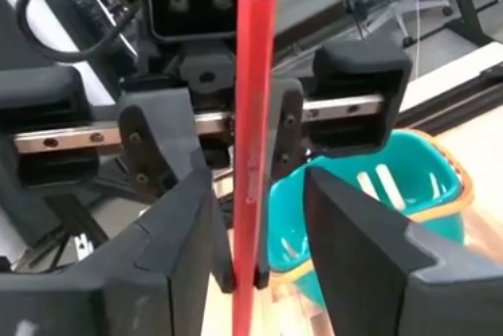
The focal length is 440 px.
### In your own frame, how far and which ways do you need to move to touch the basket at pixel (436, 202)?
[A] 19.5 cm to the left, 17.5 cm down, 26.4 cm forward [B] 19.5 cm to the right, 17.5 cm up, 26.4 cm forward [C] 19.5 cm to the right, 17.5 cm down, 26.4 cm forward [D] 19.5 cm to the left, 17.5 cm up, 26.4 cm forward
[C] 19.5 cm to the right, 17.5 cm down, 26.4 cm forward

